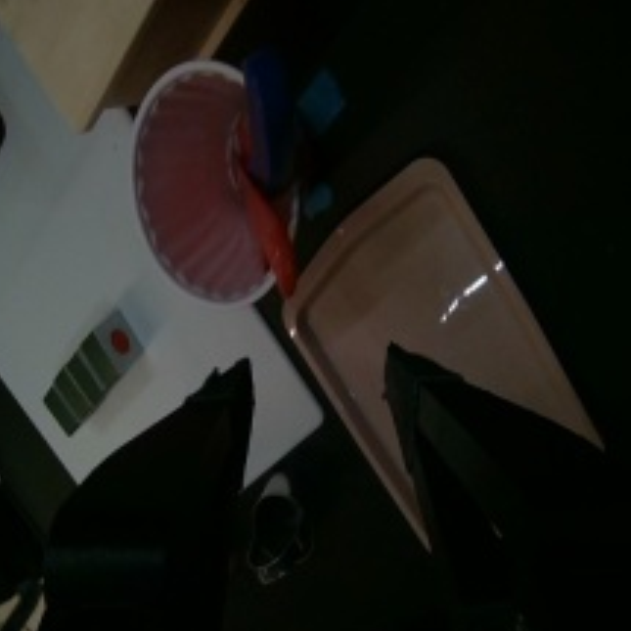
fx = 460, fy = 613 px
I'd like the distance from the camera to the spot at pixel (338, 242).
That's 33.8 cm.
Please compare the spot at pixel (559, 16) and the spot at pixel (312, 356) and say which is nearer to the camera.
Pretty sure it's the spot at pixel (559, 16).
Could you check if the spot at pixel (286, 371) is closer to the camera than 16 cm?
Nope.
Determine the distance from the spot at pixel (13, 365) to the spot at pixel (338, 242).
Roughly 37.7 cm in a straight line.
